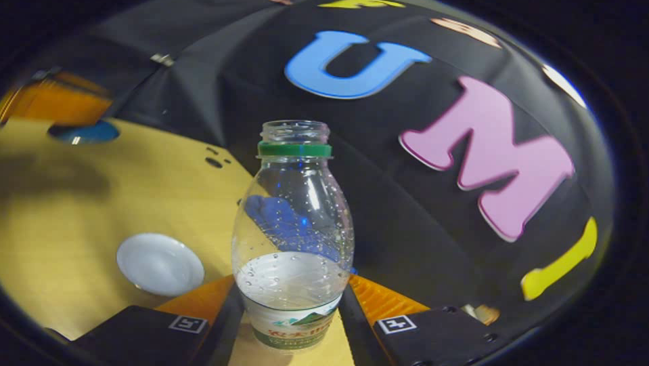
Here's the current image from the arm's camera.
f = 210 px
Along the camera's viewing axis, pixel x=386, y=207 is 44 cm out.
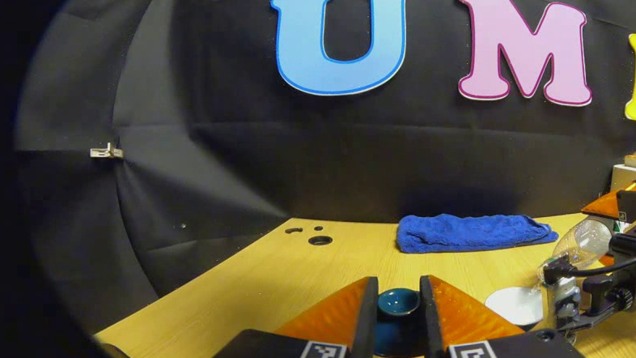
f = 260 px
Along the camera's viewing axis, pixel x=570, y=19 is 28 cm out.
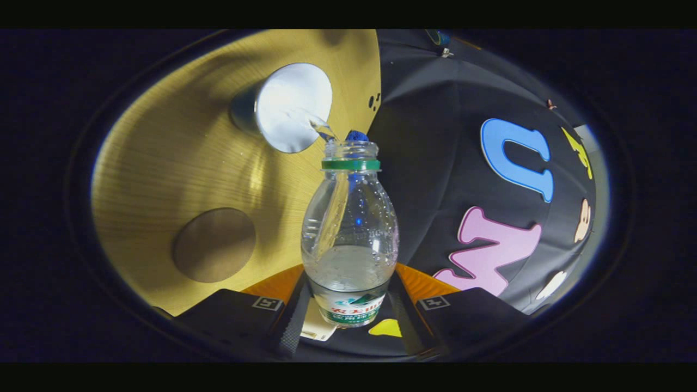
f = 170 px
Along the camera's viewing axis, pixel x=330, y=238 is 9 cm out.
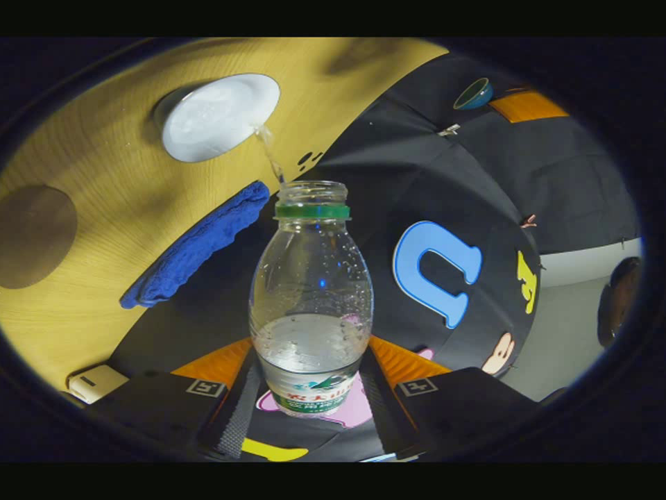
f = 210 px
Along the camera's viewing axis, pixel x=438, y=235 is 57 cm out.
